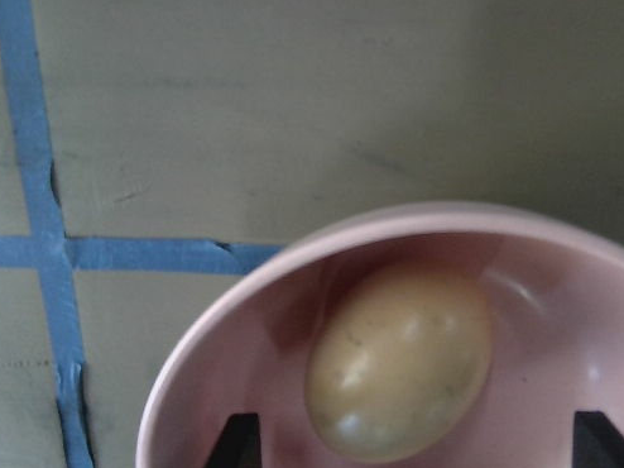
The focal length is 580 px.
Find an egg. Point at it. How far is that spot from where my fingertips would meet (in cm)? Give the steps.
Where the fingertips would meet: pixel (413, 433), depth ≈ 16.0 cm
Egg: pixel (399, 357), depth ≈ 13.8 cm
Forward = object depth - fingertip depth = 13.8 - 16.0 = -2.2 cm
Right of the fingertips ≈ -0.5 cm
Down from the fingertips ≈ -2.6 cm
Straight-line distance = √(forward² + right² + down²) = √((-2.2)² + (-0.5)² + (-2.6)²) = 3.4 cm
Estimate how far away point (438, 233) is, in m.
0.151
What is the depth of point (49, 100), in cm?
15.5
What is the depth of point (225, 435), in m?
0.136
